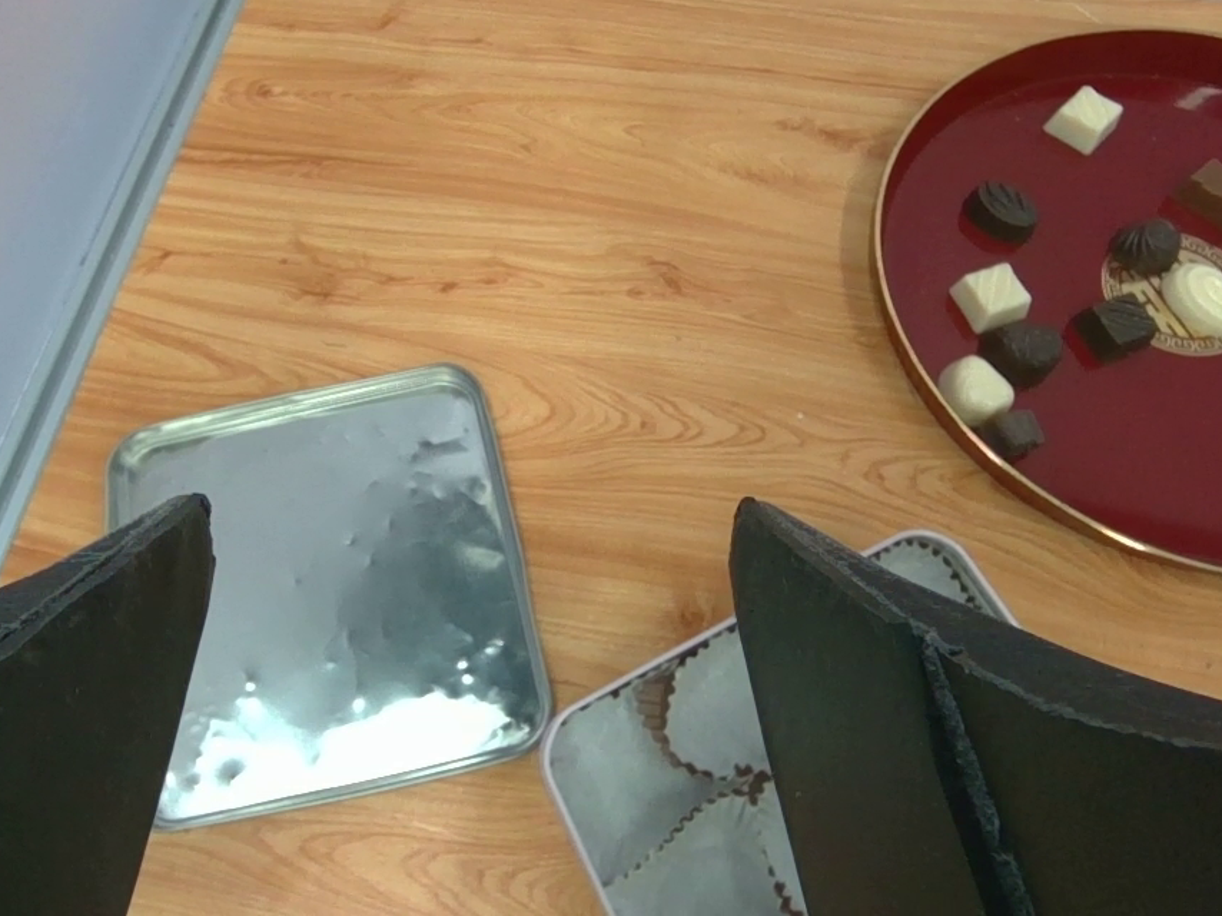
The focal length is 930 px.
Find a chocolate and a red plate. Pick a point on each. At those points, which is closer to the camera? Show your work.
Chocolate: at (1003, 211), depth ≈ 46.3 cm
Red plate: at (1182, 475), depth ≈ 41.4 cm
Comparison: 41.4 < 46.3
Answer: red plate
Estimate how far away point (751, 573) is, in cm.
13.7
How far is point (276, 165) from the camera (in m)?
0.534
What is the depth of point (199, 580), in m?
0.142
